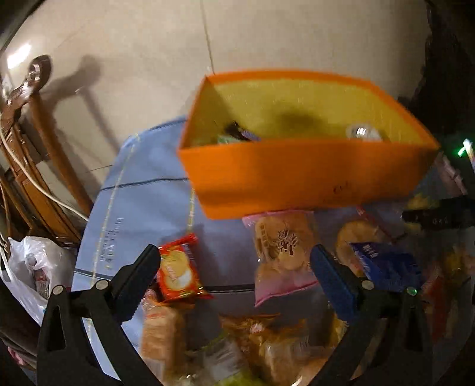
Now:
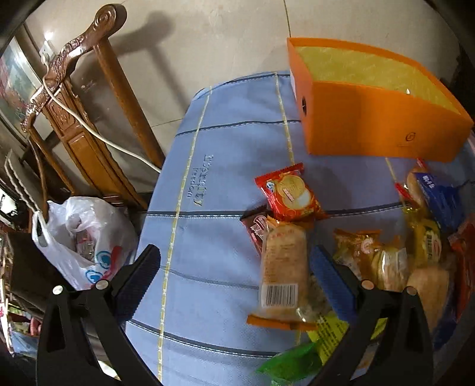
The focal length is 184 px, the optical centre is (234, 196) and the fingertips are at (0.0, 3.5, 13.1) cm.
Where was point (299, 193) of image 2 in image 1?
[181, 271]
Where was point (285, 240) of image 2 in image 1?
[158, 322]
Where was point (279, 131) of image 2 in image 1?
[185, 191]
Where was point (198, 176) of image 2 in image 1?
[109, 240]
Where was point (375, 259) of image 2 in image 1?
[262, 348]
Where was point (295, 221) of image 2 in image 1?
[174, 301]
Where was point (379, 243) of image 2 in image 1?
[270, 331]
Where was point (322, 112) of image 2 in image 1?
[203, 179]
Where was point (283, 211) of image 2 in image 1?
[165, 290]
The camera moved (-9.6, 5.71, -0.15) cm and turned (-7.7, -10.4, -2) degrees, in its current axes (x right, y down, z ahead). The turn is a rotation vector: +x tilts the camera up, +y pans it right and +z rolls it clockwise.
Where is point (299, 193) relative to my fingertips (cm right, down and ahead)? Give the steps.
In image 1: (181, 271)
Lens distortion: too large to triangulate
Estimated depth ≈ 19.2 cm
Right of the camera ≈ 7.0 cm
Down from the camera ≈ -0.3 cm
From the fingertips = (right, down, depth) - fingertips = (7.0, -0.3, 19.2) - (0.0, 3.5, 13.1) = (7.0, -3.8, 6.1) cm
Between the fingers? no
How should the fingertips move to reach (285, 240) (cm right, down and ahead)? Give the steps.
In image 1: (158, 322)
Lens distortion: too large to triangulate
Estimated depth ≈ 14.6 cm
Right of the camera ≈ 4.2 cm
Down from the camera ≈ 3.7 cm
From the fingertips = (right, down, depth) - fingertips = (4.2, 3.7, 14.6) - (0.0, 3.5, 13.1) = (4.2, 0.2, 1.5) cm
Between the fingers? maybe
